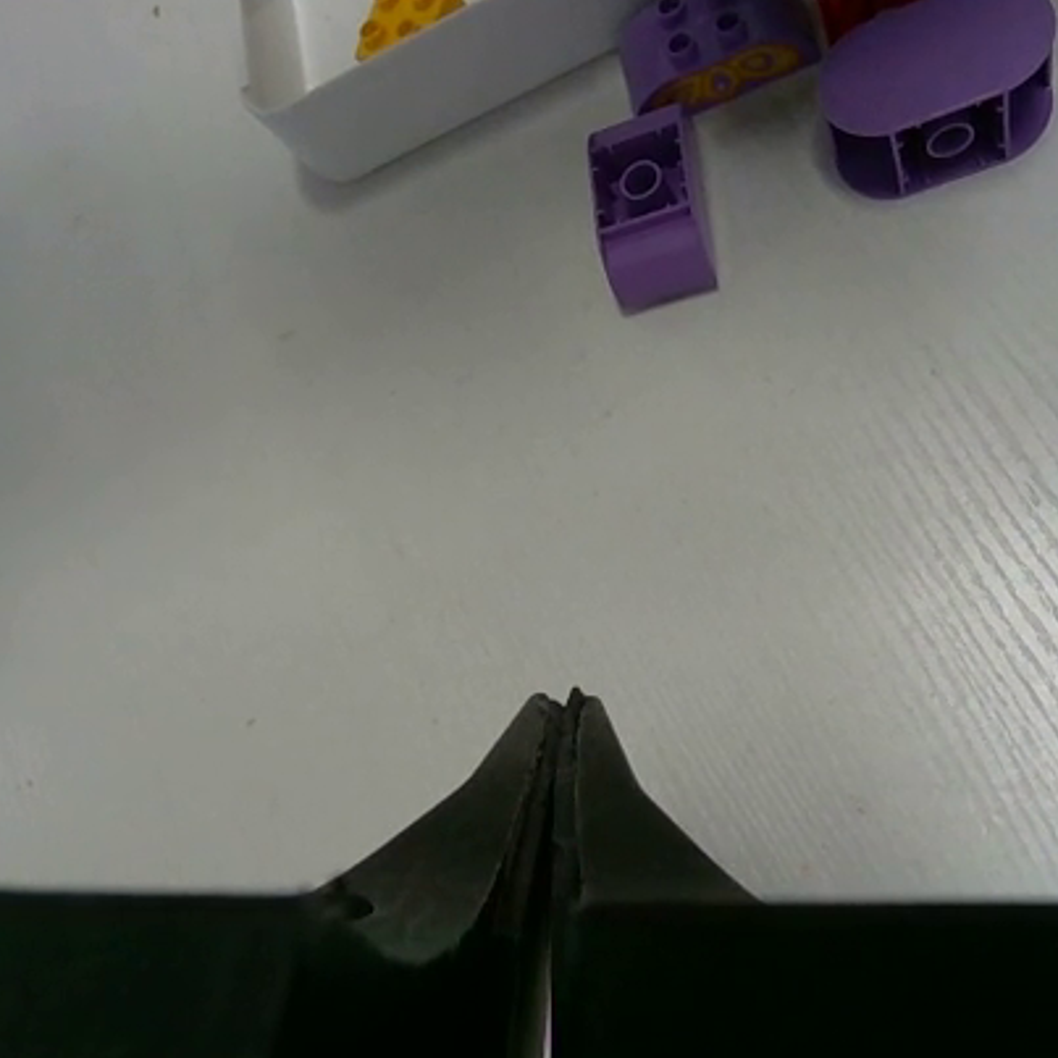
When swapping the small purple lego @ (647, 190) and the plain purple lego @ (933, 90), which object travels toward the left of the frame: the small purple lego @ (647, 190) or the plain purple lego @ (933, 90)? the plain purple lego
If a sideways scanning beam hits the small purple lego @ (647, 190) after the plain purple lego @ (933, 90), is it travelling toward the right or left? left
